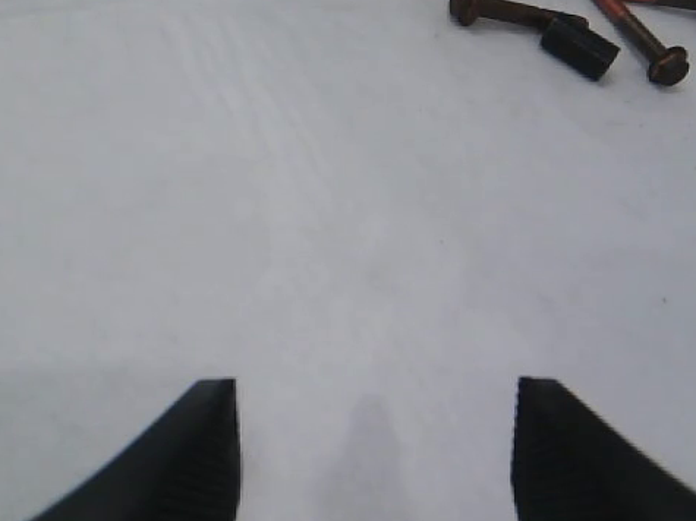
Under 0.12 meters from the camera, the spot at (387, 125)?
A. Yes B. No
B.
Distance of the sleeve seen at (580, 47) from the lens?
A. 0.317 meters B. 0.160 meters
A.
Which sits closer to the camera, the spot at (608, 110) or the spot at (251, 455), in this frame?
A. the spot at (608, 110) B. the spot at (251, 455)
B.
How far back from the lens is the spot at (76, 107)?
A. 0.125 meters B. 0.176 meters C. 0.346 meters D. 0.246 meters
D.
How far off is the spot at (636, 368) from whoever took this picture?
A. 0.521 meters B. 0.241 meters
B.
